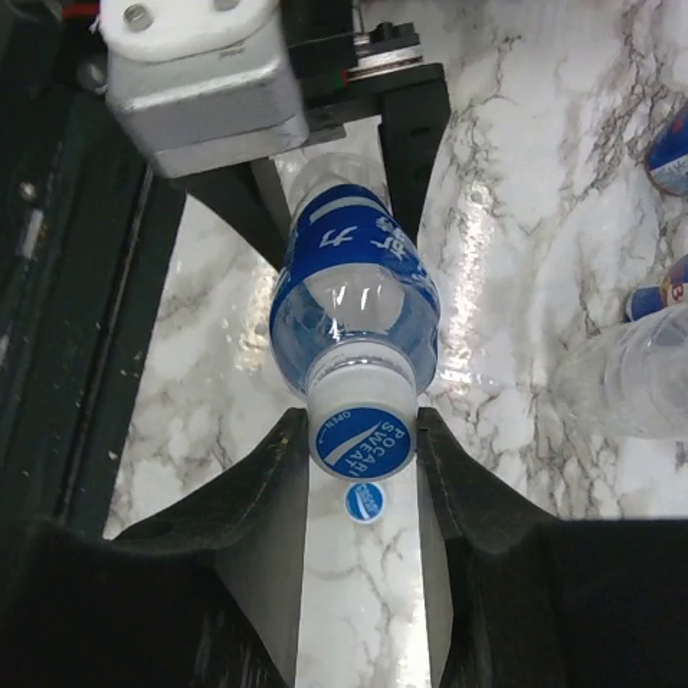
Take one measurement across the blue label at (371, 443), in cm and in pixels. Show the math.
True span ≈ 2.4 cm
Edges: (315, 443), (410, 443)
Apparent span = 410 - 315 = 95 px
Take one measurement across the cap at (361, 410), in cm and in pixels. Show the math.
True span ≈ 2.7 cm
Edges: (308, 410), (416, 410)
Apparent span = 416 - 308 = 108 px
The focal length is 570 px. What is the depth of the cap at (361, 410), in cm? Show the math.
Distance from the camera = focal length · true span / apparent span = 570 · 2.7 / 108 = 14.2 cm
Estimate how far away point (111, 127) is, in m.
0.419
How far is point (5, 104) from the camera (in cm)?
42.0
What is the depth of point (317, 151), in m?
0.414
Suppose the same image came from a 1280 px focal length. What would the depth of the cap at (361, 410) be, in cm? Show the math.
Distance from the camera = focal length · true span / apparent span = 1280 · 2.7 / 108 = 32.0 cm
